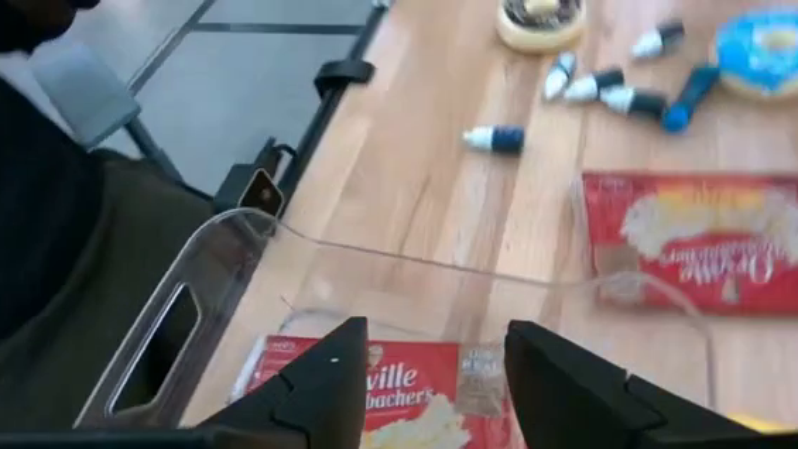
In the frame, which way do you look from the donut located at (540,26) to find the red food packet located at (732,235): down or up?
down
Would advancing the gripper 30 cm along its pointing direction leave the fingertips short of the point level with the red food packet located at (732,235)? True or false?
false
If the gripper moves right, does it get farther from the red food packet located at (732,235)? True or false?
false
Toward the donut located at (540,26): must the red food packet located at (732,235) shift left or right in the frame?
left
